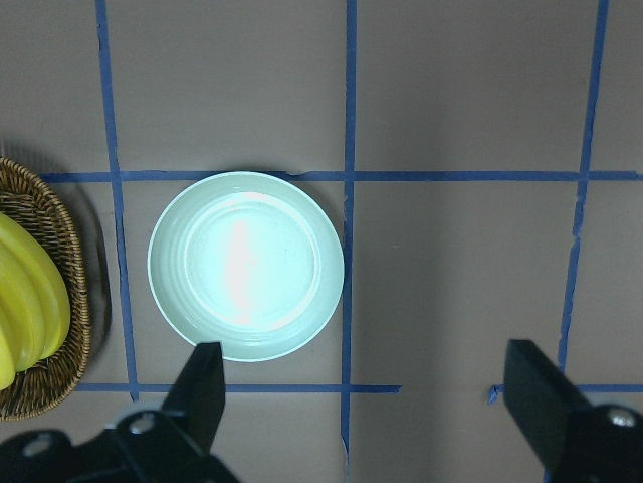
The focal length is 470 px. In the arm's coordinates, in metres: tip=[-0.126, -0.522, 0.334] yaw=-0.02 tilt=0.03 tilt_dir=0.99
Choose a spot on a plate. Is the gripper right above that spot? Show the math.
Plate: at (246, 261)
Spot straight below the gripper: (342, 220)
Error right in the picture ≈ -0.100 m
Error up in the picture ≈ -0.040 m
Picture right, in the arm's axes = (cos(yaw), sin(yaw)) = (cos(-0.02), sin(-0.02)) = (1.000, -0.020)
Picture up, in the arm's axes = (-sin(yaw), cos(yaw)) = (0.020, 1.000)
Move = error right × picture right + error up × picture up = -0.100 × (1.000, -0.020) + (-0.040) × (0.020, 1.000) = (-0.101, -0.038) m
Target = tip + move = (-0.126, -0.522) + (-0.101, -0.038) = (-0.227, -0.560) m
Length of the move = √((-0.101)² + (-0.038)²) = 0.108 m
Lined up (within 0.02 m)? 0.108 ≥ 0.02, so no
